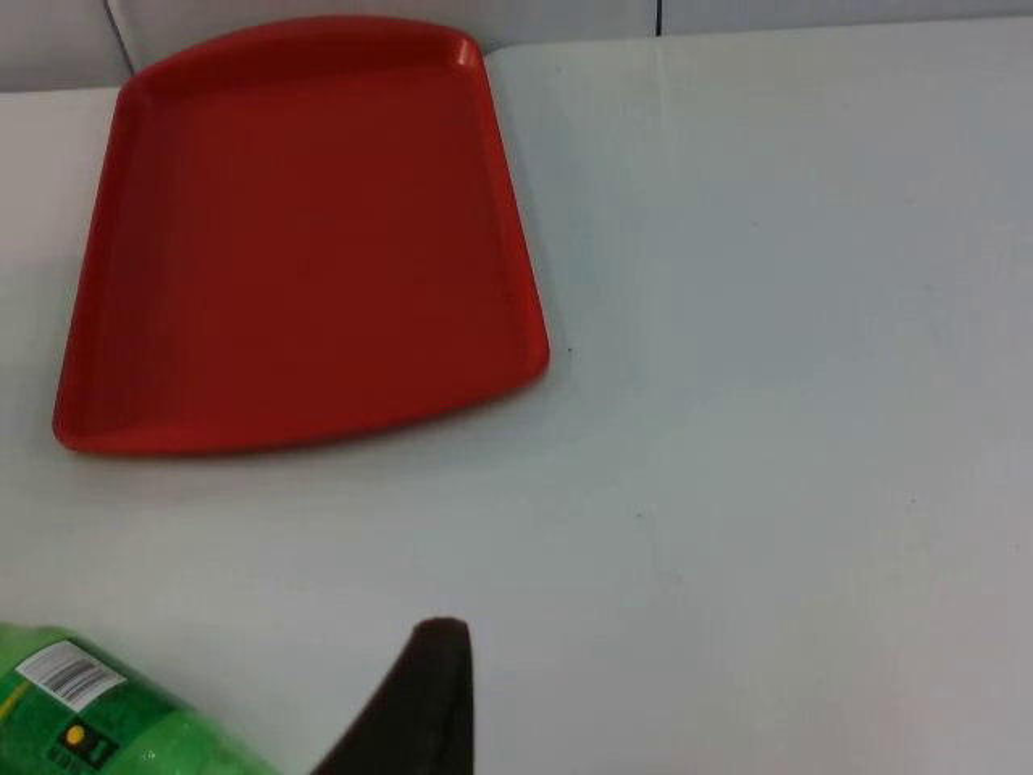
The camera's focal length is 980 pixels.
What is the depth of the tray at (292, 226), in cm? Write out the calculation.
Physical span ≈ 25.7 cm
Edge pixels: (82, 265), (514, 199)
Apparent span = √((514 - 82)² + (265 - 199)²) = 437 px
Depth = focal length × physical span / apparent span = 980 × 25.7 / 437 = 57.6 cm
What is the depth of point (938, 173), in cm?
60.0
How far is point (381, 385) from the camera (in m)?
0.518
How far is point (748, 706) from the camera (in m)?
0.396
